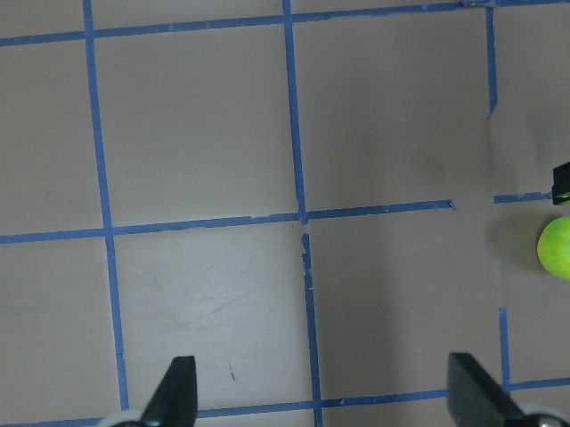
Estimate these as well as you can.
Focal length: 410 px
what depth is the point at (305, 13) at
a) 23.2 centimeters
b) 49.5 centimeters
b
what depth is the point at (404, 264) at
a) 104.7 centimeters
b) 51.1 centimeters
b
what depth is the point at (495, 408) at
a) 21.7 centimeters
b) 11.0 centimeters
b
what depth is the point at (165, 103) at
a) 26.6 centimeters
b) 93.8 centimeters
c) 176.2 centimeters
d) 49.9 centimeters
d
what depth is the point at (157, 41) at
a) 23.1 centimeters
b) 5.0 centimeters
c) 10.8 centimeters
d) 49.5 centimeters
d
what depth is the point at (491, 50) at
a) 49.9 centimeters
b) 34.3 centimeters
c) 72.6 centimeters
a
